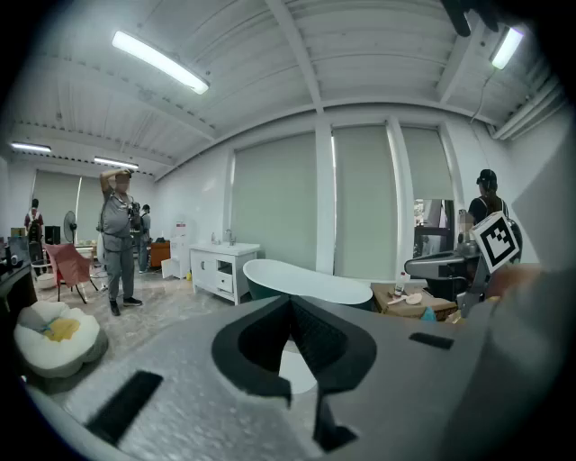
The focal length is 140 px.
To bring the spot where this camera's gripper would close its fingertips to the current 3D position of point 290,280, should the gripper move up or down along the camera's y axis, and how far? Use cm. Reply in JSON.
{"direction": "down", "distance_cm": 58.1}

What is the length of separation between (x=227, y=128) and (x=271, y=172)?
1314 millimetres

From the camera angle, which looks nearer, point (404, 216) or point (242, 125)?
point (404, 216)

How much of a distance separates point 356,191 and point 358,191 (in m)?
0.02

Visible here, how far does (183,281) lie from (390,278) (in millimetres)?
3550

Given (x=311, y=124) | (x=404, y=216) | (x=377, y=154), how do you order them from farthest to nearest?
1. (x=311, y=124)
2. (x=377, y=154)
3. (x=404, y=216)

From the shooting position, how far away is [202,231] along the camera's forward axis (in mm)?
2488

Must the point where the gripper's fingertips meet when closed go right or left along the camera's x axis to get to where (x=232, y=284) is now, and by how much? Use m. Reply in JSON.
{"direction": "left", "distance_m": 0.685}

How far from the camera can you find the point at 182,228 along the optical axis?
250.1 cm

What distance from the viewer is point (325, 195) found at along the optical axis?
63.37 inches

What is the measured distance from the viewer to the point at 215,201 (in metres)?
2.35

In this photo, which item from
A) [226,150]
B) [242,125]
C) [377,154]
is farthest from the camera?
[226,150]

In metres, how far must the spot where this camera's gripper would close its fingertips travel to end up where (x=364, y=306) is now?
1.16

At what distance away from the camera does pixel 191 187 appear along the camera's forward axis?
2.73 m

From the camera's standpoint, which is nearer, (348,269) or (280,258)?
(348,269)

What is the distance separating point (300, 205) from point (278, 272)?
94.9 centimetres

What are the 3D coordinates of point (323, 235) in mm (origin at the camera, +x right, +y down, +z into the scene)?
(427, 69, 1610)

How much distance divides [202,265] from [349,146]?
105.77 inches

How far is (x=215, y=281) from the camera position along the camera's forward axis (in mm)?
1640

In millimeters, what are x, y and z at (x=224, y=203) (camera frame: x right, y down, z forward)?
(-1132, -461, 2271)

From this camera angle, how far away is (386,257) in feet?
4.83

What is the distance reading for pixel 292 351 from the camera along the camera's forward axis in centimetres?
95.3

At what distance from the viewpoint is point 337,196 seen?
5.578ft

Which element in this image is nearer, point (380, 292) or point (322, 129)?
point (380, 292)

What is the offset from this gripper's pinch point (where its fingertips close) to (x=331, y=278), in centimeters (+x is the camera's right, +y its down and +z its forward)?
(49.1, 51.0, 136.4)

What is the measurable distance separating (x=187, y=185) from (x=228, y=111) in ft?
6.76

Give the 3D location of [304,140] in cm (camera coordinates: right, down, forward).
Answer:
(25.1, -137.2, 184.7)
